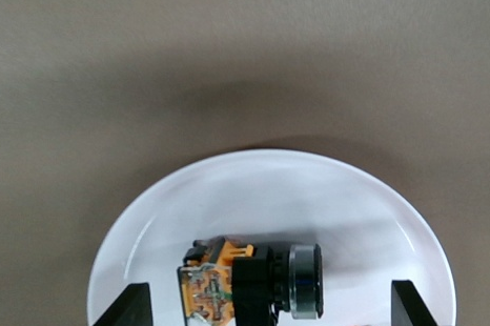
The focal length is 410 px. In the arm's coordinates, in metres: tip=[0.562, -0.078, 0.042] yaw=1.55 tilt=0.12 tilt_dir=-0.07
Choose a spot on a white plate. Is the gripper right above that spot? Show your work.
White plate: at (270, 194)
Going straight down, the gripper lands at: (276, 232)
Offset right in the picture ≈ -0.002 m
Offset up in the picture ≈ 0.023 m
Picture right, in the arm's axes = (cos(yaw), sin(yaw)) = (cos(1.55), sin(1.55)) = (0.021, 1.000)
Picture up, in the arm's axes = (-sin(yaw), cos(yaw)) = (-1.000, 0.021)
Move = offset right * picture right + offset up * picture up = -0.002 * (0.021, 1.000) + 0.023 * (-1.000, 0.021) = (-0.023, -0.002) m
Target = tip + move = (0.562, -0.078) + (-0.023, -0.002) = (0.539, -0.080) m
Distance to move = sqrt((-0.023)^2 + (-0.002)^2) = 0.023 m
Lined up (within 0.02 m)? 0.023 >= 0.02, so no
